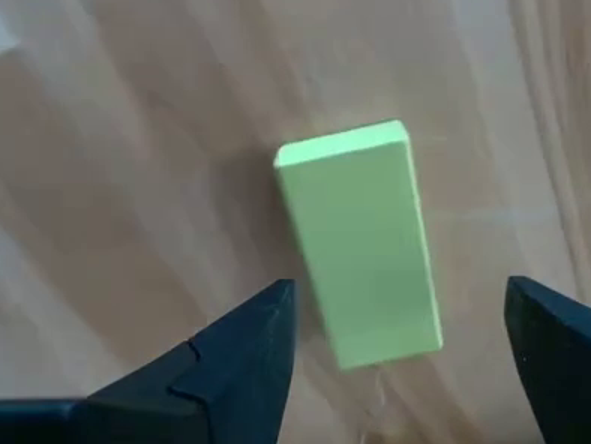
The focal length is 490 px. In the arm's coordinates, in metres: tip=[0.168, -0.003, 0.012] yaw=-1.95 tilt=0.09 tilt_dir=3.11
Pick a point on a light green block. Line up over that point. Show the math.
Light green block: at (345, 170)
Spot straight below the gripper: (398, 260)
Error right in the image ~ -0.013 m
Error up in the image ~ 0.025 m
Image right, in the arm's axes = (cos(yaw), sin(yaw)) = (cos(-1.95), sin(-1.95)) = (-0.370, -0.929)
Image up, in the arm's axes = (-sin(yaw), cos(yaw)) = (0.929, -0.370)
Move = error right * image right + error up * image up = -0.013 * (-0.370, -0.929) + 0.025 * (0.929, -0.370) = (0.028, 0.003) m
New position = tip + move = (0.168, -0.003) + (0.028, 0.003) = (0.196, 0.000) m
Distance to move = sqrt(0.028**2 + 0.003**2) = 0.028 m
Already lined up (within 0.02 m)? 0.028 >= 0.02, so no
